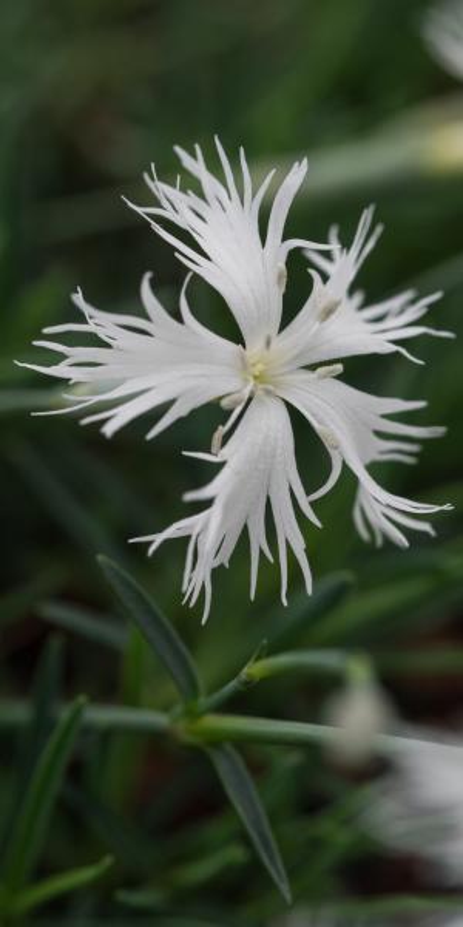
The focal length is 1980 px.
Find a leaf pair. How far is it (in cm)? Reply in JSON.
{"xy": [192, 696], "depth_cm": 13.8}
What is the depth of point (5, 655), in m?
0.196
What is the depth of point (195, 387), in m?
0.127
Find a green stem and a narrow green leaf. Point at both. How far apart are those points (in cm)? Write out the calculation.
Green stem: at (298, 663), depth ≈ 13.2 cm
Narrow green leaf: at (250, 811), depth ≈ 13.6 cm
Gap in the image plane ≈ 1.1 cm
Depth gap = 13.6 - 13.2 = 0.4 cm
Distance = √(gap in the image plane² + depth gap²) = √(1.1² + 0.4²) = 1.2 cm
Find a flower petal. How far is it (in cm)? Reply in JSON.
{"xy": [246, 501], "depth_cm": 12.7}
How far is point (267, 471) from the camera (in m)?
0.128
